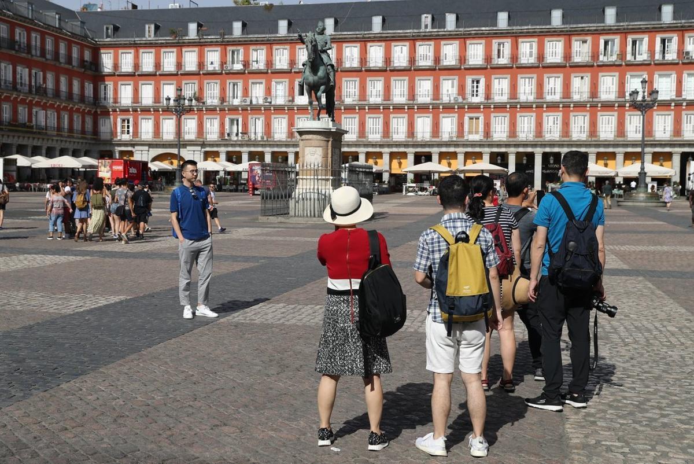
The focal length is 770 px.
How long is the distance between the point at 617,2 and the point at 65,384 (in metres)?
64.3

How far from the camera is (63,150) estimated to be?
65.6 metres

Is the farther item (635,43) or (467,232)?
(635,43)

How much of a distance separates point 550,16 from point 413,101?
42.5 feet

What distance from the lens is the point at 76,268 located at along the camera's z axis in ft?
42.9

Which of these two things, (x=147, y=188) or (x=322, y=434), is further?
(x=147, y=188)

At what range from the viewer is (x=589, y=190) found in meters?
5.40

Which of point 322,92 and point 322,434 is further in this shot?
point 322,92

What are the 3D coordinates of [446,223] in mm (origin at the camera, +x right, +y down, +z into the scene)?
(590, -53, 4551)

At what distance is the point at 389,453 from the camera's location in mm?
4543

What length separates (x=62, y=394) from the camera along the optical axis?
18.3 ft

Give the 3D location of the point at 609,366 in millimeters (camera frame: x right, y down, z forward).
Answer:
(2253, 1153, 6559)

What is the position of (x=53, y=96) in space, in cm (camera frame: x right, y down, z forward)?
(-2426, -1116, 6325)

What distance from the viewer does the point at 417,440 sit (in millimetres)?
4605

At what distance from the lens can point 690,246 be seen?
17.6 m

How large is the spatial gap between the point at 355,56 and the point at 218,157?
15196 millimetres

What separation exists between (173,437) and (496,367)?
2.99 metres

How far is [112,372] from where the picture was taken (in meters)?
6.19

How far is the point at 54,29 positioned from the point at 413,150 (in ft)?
101

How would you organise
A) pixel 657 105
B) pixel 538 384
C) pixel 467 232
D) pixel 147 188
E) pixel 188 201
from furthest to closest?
pixel 657 105
pixel 147 188
pixel 188 201
pixel 538 384
pixel 467 232

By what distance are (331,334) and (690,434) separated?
2.38m

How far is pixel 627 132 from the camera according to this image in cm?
6066

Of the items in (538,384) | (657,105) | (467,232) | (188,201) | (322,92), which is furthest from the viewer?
(657,105)
